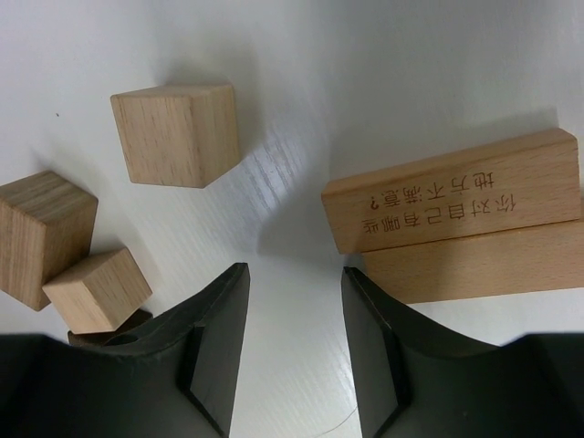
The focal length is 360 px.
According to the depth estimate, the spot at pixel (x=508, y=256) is 4.5 inches from the camera.
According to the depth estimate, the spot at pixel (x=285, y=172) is 5.5 inches from the camera.
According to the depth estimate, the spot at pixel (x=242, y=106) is 5.2 inches from the camera.
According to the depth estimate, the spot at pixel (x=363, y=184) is 4.7 inches from the camera.
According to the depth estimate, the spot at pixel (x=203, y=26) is 4.8 inches from the camera.
